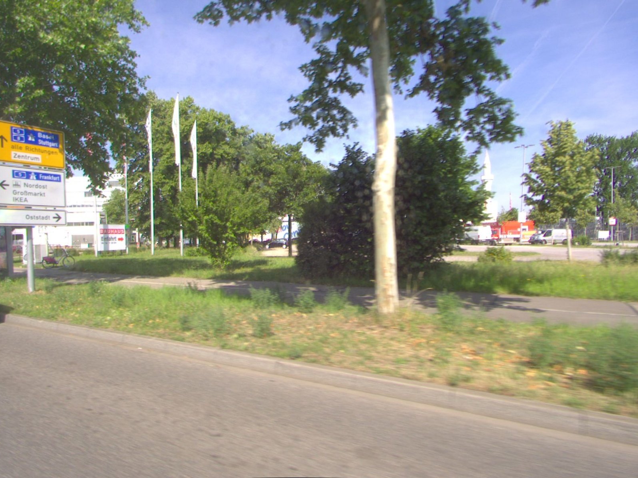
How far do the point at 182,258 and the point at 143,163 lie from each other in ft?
105

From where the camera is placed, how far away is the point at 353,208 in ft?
42.6

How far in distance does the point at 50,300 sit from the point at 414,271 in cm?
1062

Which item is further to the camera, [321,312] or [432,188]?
[432,188]

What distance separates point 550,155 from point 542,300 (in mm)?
11177

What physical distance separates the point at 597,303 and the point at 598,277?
209 centimetres

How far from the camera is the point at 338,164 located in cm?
1339

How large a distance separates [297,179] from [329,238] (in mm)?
10138

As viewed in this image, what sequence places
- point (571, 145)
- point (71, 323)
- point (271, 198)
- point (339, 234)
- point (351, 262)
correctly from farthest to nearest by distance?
point (271, 198), point (571, 145), point (351, 262), point (339, 234), point (71, 323)

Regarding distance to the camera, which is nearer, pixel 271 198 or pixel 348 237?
pixel 348 237

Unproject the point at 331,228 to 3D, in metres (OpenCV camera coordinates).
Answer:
(0.43, -0.35, 14.27)

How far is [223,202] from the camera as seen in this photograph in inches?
698

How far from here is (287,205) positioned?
23047mm

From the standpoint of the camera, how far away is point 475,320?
7082 millimetres

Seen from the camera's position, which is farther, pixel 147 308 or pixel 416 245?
pixel 416 245

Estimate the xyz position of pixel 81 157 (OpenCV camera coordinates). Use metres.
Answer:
(-9.73, -3.20, 15.50)

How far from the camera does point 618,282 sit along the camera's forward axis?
10.5 m

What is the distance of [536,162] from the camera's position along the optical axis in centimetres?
1865

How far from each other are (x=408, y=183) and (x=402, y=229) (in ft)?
5.34

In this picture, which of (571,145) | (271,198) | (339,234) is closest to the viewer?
(339,234)

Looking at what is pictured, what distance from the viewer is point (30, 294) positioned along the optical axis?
10.9m

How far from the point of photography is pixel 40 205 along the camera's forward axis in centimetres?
1158

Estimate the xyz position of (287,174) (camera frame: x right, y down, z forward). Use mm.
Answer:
(-1901, -3700, 23403)
